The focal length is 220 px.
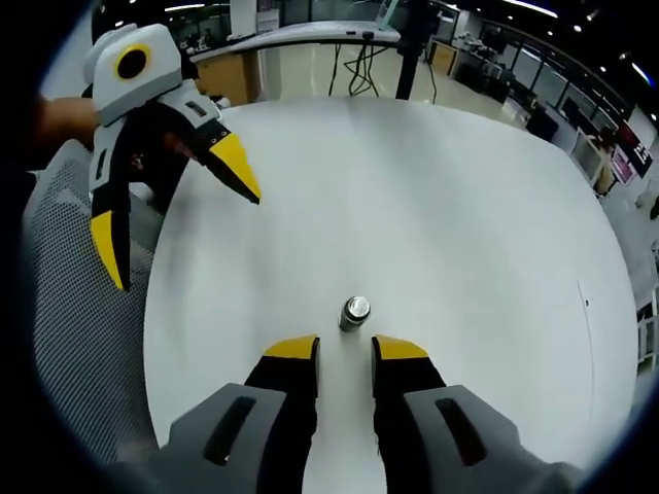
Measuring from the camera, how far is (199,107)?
0.371ft

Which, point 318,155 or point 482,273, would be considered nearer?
point 482,273

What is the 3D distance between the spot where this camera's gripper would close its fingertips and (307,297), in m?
0.055

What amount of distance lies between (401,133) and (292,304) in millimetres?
292

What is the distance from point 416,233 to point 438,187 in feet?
0.271

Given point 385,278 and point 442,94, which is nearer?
point 385,278

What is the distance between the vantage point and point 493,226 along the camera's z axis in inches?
8.61

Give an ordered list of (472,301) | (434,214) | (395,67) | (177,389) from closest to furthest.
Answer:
(177,389) → (472,301) → (434,214) → (395,67)

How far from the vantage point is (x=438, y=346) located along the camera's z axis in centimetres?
15.1

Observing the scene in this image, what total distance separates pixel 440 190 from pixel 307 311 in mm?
204

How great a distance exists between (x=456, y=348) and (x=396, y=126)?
1.073ft

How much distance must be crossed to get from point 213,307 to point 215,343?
0.031m

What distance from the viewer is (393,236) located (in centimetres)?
20.3

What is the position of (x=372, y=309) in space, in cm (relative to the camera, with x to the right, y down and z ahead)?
(2.7, 5.1, 16.7)

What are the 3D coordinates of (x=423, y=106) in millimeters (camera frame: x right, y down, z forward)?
(182, -293, 371)

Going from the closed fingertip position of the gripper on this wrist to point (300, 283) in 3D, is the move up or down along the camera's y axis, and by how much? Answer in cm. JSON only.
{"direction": "up", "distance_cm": 3.0}

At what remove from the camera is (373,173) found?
246 mm

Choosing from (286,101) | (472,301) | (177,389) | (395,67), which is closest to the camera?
(177,389)

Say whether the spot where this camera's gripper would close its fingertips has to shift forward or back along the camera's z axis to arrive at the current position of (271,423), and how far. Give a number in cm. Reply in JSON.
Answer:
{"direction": "back", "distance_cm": 8.2}

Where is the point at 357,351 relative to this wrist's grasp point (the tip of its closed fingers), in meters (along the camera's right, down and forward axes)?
(0.011, 0.018, 0.023)

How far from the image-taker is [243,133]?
28.9 centimetres

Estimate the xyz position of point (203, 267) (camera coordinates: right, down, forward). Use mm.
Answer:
(-126, 21, 176)

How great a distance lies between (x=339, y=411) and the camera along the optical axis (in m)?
0.124

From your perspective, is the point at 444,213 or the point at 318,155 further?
the point at 318,155

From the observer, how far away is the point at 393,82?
87.59 inches

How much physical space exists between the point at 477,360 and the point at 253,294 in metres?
0.201

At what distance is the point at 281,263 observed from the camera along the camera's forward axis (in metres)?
0.183
